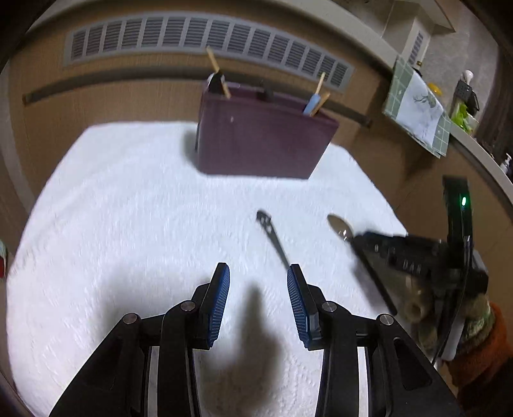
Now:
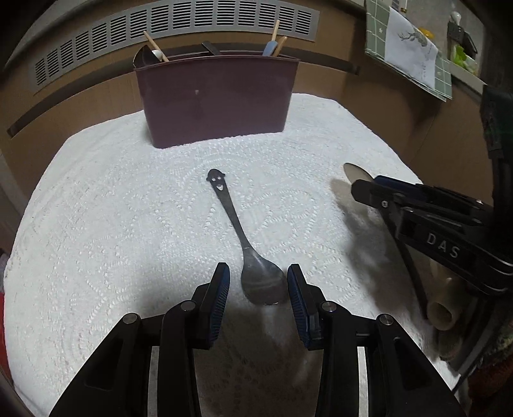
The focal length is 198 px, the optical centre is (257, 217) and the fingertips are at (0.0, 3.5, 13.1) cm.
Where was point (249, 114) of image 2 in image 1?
[288, 162]
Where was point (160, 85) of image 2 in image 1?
[221, 119]
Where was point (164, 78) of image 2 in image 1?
[226, 114]
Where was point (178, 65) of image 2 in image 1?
[241, 105]
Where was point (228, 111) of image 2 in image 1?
[274, 157]
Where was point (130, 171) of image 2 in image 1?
[178, 193]
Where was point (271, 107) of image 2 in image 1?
[307, 159]
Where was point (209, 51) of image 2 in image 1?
[264, 93]
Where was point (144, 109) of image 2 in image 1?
[200, 135]
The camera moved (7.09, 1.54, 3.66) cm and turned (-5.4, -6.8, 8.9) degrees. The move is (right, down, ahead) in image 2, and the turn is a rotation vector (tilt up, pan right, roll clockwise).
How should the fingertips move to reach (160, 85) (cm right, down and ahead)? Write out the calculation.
Same point in image 1: (221, 119)
Lens distortion: too large to triangulate
Depth ≈ 15.1 cm
Right of the camera ≈ -9.8 cm
Down from the camera ≈ -13.4 cm
Offset = (right, down, depth) - fingertips = (-9.8, -13.4, 15.1) - (0.0, 3.5, 13.1) = (-9.8, -16.9, 2.0) cm
Between the fingers? no
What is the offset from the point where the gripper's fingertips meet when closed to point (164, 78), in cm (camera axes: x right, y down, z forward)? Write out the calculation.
Same point in image 1: (226, 114)
Lens distortion: too large to triangulate
Depth ≈ 14.7 cm
Right of the camera ≈ -9.3 cm
Down from the camera ≈ -14.0 cm
Offset = (right, down, depth) - fingertips = (-9.3, -14.0, 14.7) - (0.0, 3.5, 13.1) = (-9.3, -17.5, 1.6) cm
Between the fingers? no
